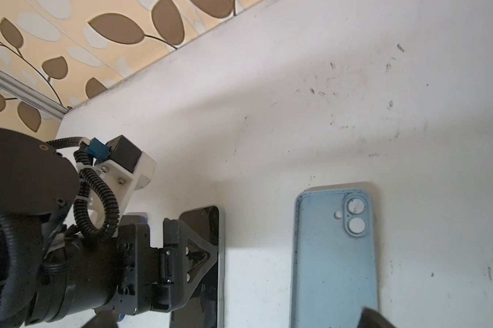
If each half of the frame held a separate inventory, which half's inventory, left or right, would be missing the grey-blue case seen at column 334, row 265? left
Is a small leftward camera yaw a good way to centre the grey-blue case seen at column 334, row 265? no
